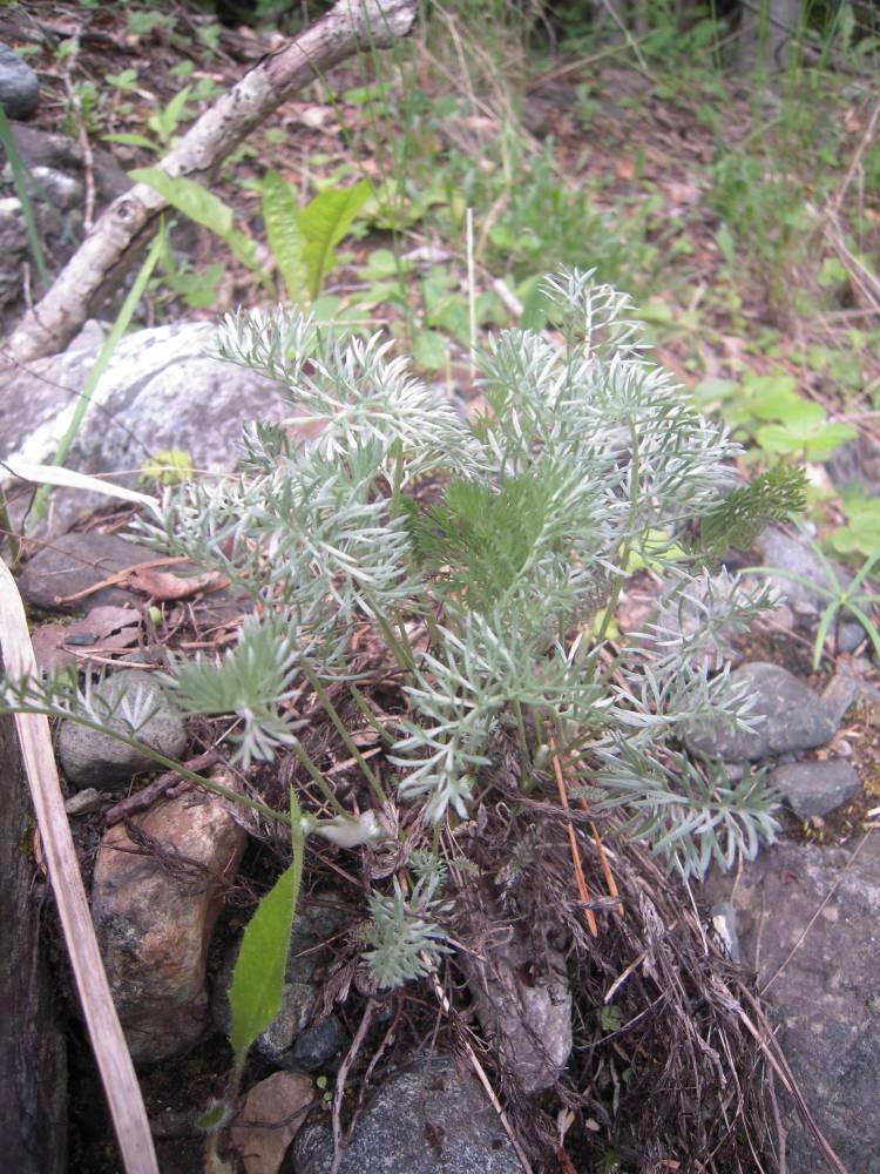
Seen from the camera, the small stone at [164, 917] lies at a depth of 40cm.
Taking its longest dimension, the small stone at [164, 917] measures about 10cm.
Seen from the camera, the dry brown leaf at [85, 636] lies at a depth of 48cm.
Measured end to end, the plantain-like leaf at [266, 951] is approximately 9cm.
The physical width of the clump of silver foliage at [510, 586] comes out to 26cm.
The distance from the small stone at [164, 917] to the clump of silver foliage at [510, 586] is 18cm.
